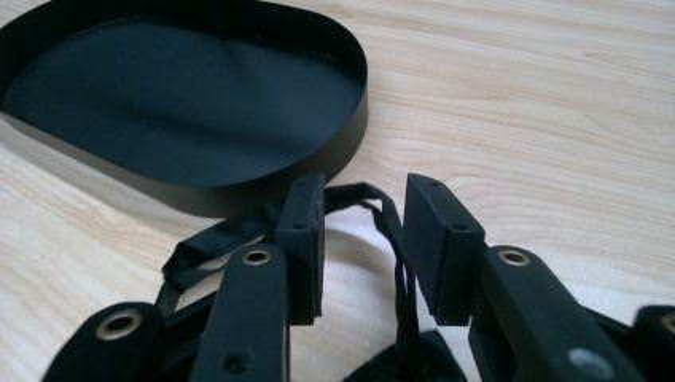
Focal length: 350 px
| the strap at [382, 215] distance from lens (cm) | 16.8 |
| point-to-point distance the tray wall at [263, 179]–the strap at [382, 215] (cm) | 5.9 |
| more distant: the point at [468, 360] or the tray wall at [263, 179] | tray wall at [263, 179] |
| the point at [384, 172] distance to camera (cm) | 19.0 |
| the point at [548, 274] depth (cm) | 6.4 |
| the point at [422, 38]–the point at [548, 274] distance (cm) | 23.5 |
